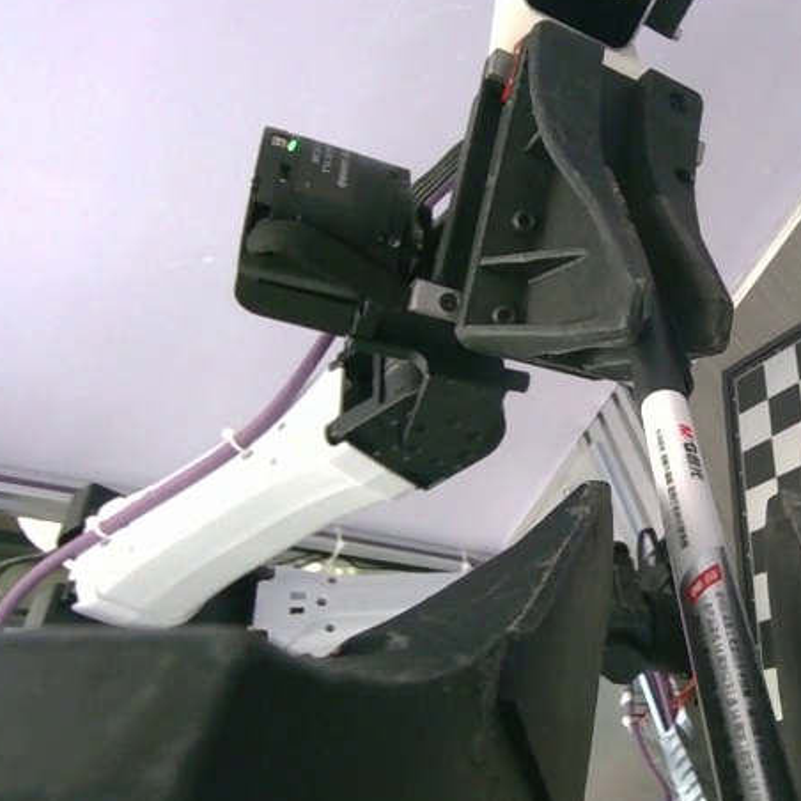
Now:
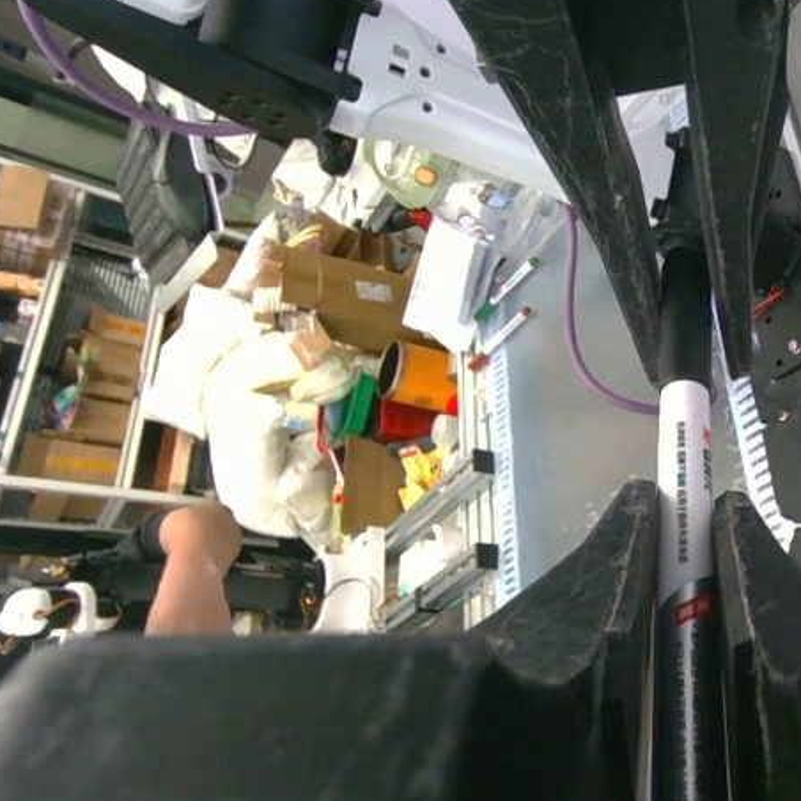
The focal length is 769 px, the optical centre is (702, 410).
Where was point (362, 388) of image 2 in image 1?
hidden
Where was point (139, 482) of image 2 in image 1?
out of view
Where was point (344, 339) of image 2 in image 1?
hidden
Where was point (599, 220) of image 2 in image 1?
moved
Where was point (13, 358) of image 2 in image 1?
out of view
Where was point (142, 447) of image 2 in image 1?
out of view
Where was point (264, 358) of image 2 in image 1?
hidden
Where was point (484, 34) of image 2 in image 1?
moved
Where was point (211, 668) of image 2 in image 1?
on the gripper
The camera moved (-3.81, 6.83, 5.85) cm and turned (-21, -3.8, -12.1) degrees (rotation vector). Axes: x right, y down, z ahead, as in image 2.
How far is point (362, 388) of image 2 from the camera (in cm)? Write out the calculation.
Match in image 1: hidden, so can't triangulate
Estimated depth ≈ 289.9 cm
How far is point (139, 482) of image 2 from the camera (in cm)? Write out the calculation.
Match in image 1: out of view, so can't triangulate
Estimated depth ≈ 317.8 cm
